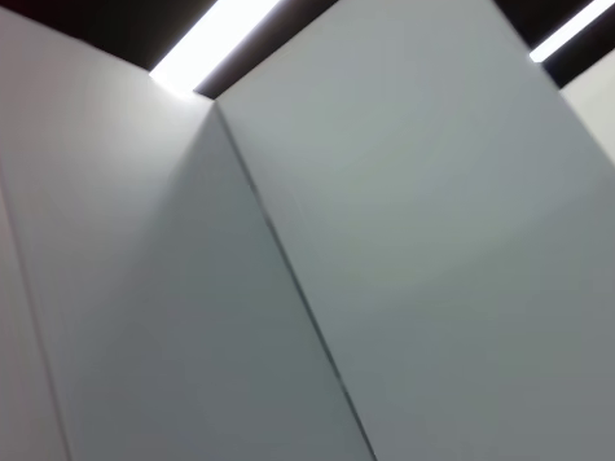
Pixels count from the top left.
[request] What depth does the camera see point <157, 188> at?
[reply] It's 1.024 m away.
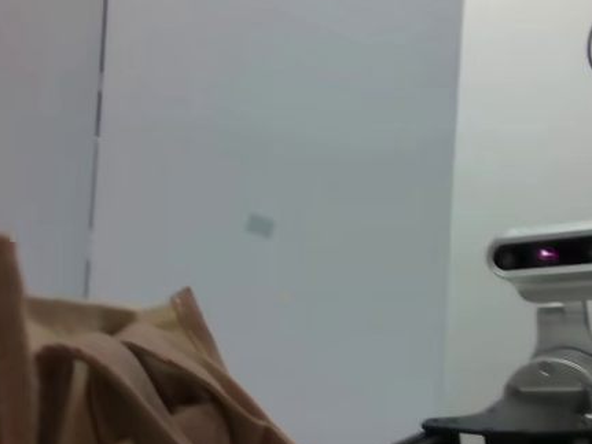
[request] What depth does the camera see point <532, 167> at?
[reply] It's 2.017 m away.
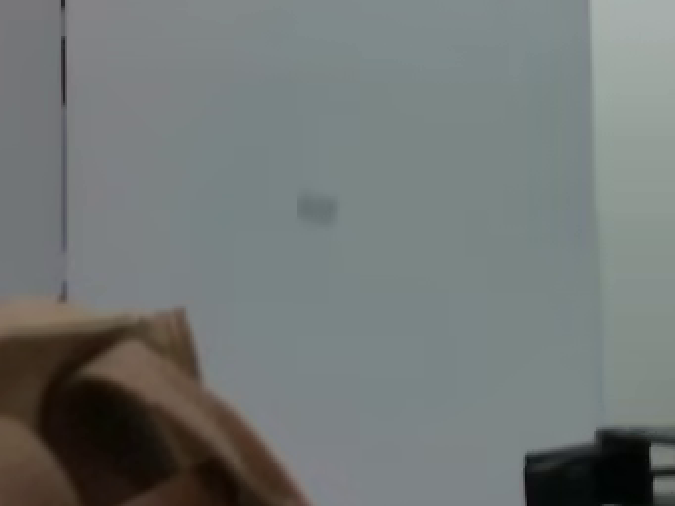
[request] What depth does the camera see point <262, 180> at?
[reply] It's 1.009 m away.
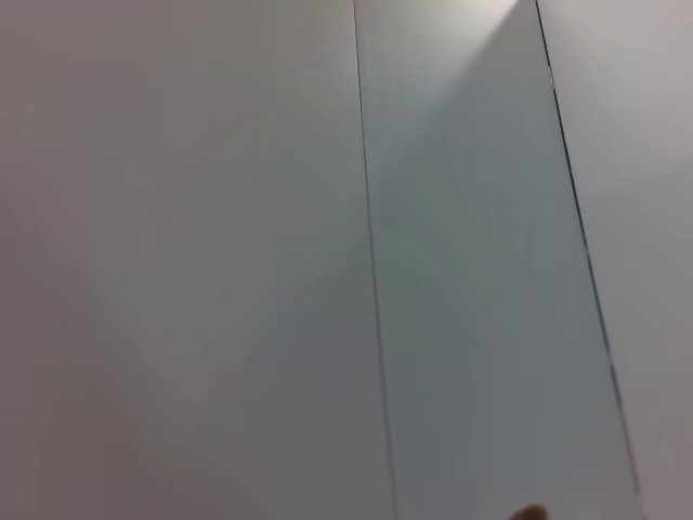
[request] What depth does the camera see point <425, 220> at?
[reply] It's 0.856 m away.
